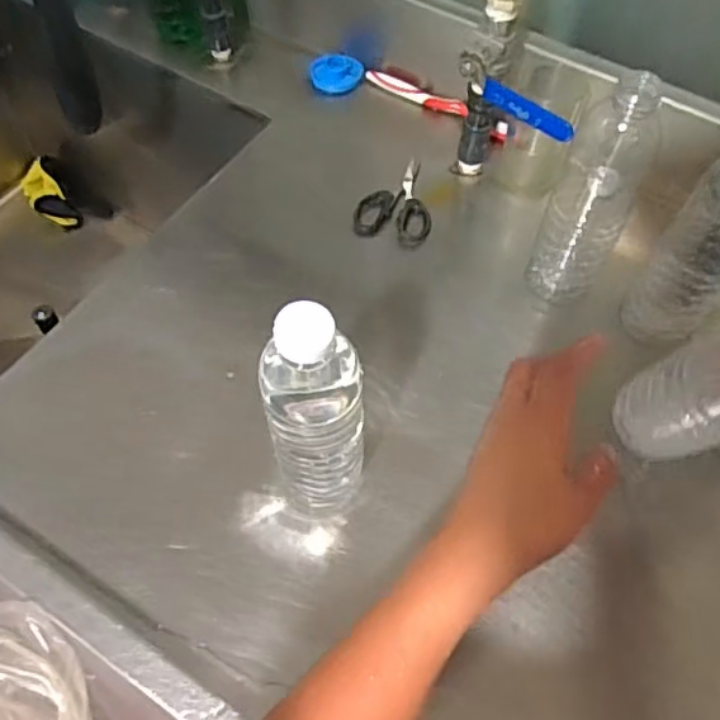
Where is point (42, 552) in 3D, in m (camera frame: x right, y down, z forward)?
(-0.223, 0.135, 0.496)

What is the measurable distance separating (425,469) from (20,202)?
0.89 meters

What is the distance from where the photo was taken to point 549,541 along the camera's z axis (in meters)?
0.35

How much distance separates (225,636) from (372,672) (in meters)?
0.18

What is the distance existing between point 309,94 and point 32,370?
412 millimetres

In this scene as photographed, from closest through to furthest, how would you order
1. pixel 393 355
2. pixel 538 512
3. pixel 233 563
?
pixel 538 512 < pixel 233 563 < pixel 393 355

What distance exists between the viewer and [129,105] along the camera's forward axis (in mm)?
900

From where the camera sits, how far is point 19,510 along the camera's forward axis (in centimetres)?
51.2

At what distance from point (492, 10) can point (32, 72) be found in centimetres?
74.0

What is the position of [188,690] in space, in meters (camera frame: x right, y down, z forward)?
(-0.110, 0.212, 0.454)

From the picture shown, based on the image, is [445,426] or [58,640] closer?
[58,640]

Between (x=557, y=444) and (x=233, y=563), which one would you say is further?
(x=233, y=563)

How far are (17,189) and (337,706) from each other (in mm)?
1064

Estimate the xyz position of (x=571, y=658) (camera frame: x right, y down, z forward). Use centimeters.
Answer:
(14.2, 20.1, 47.6)

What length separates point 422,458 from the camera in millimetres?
543

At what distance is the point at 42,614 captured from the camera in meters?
0.49

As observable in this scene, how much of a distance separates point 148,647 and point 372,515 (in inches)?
6.97

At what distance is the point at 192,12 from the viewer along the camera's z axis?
2.531ft

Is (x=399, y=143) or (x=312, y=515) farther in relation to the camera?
(x=399, y=143)

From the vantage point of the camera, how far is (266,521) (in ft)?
1.71

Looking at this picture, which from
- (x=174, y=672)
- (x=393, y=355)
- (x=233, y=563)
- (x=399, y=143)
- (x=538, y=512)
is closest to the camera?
(x=538, y=512)

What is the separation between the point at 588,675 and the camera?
47.5cm

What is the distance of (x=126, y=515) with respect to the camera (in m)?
0.52
